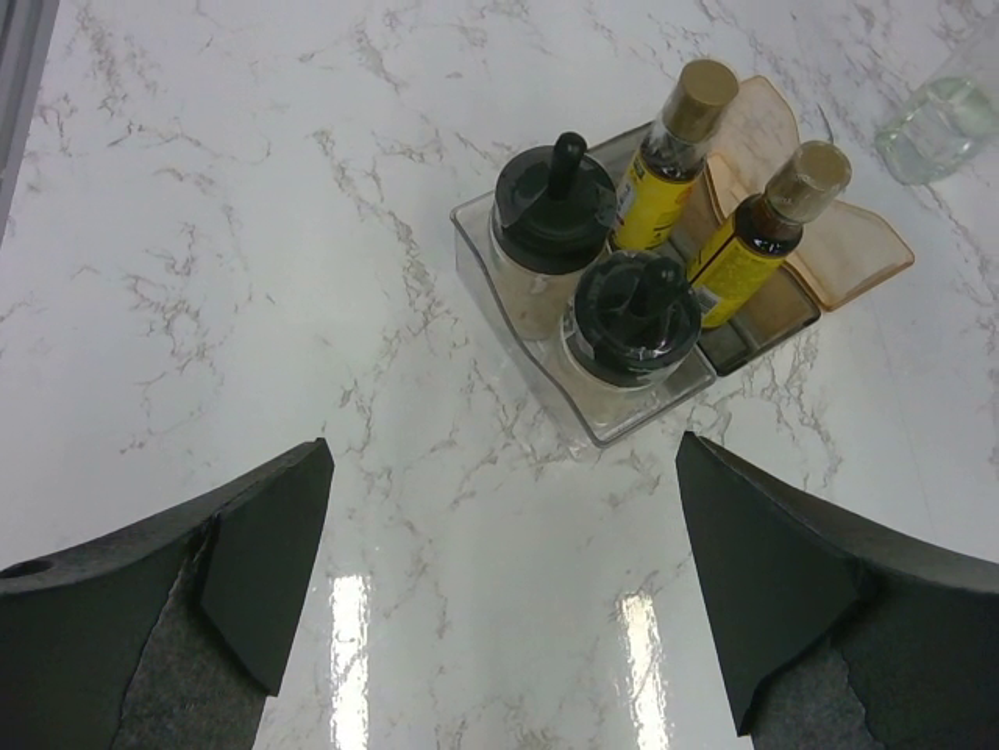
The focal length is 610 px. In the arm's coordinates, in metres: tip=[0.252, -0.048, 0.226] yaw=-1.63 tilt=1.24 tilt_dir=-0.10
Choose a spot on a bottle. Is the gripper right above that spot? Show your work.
Bottle: at (760, 233)
Going straight down, the gripper lands at: (467, 544)
Error right in the picture ≈ 0.140 m
Error up in the picture ≈ 0.141 m
Picture right, in the arm's axes = (cos(yaw), sin(yaw)) = (cos(-1.63), sin(-1.63)) = (-0.059, -0.998)
Picture up, in the arm's axes = (-sin(yaw), cos(yaw)) = (0.998, -0.059)
Move = error right × picture right + error up × picture up = 0.140 × (-0.059, -0.998) + 0.141 × (0.998, -0.059) = (0.132, -0.148) m
New position = tip + move = (0.252, -0.048) + (0.132, -0.148) = (0.384, -0.196) m
Distance to move = √(0.132² + (-0.148)²) = 0.198 m
Lined up (within 0.02 m)? 0.198 ≥ 0.02, so no
